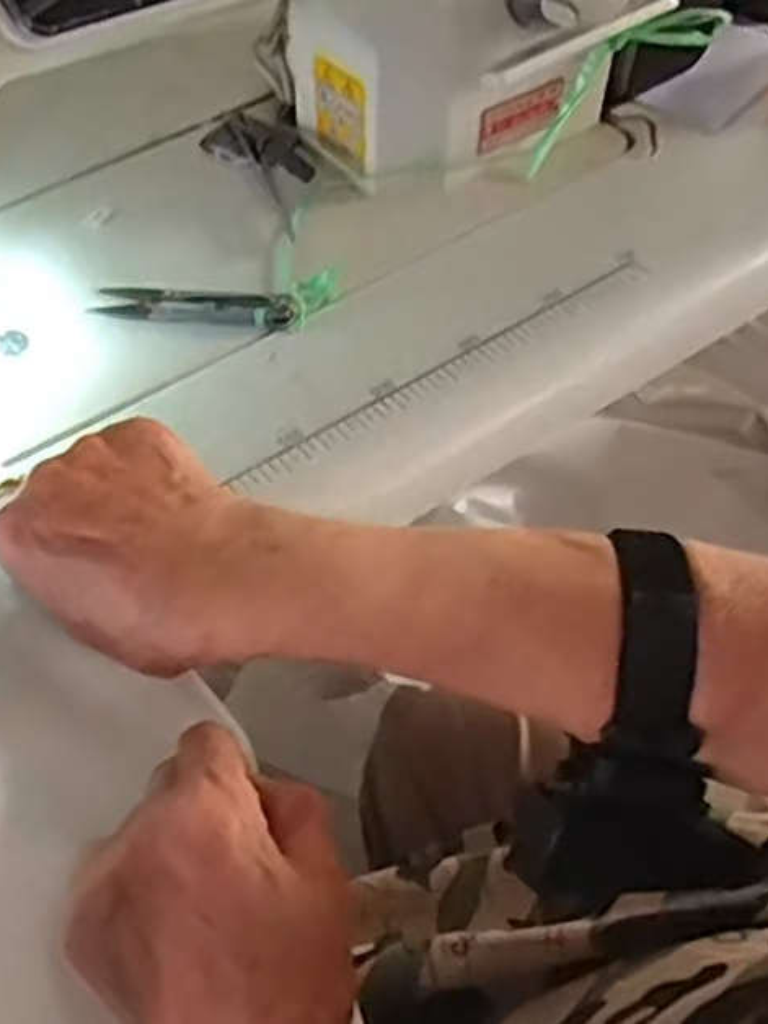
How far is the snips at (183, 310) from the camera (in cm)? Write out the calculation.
Edge pixels: (93, 307), (301, 315)
Real span: about 10.0 cm
Span in pixels = sqrt((301 - 93)^2 + (315 - 307)^2) = 208 px
Focal length: about 1020 px
Distance = focal length * real span / span in pixels = 1020 * 10.0 / 208 = 49.0 cm
